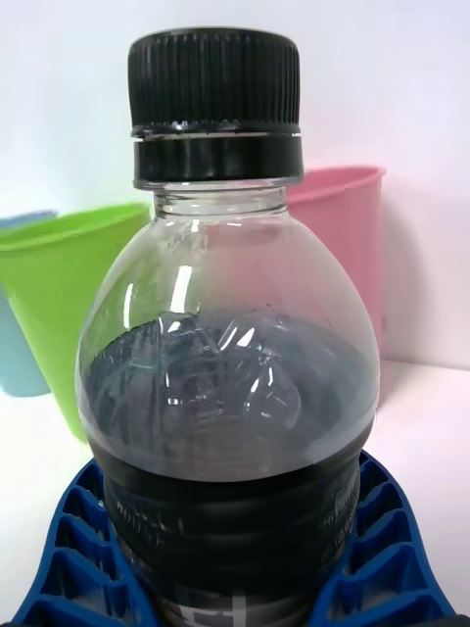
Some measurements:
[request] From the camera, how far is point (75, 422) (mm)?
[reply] The depth is 396 mm.
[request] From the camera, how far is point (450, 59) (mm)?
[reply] The depth is 306 mm.
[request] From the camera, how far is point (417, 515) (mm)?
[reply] The depth is 276 mm.
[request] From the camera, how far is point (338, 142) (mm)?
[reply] The depth is 373 mm.
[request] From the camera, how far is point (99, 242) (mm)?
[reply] The depth is 317 mm.
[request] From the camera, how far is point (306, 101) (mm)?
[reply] The depth is 371 mm.
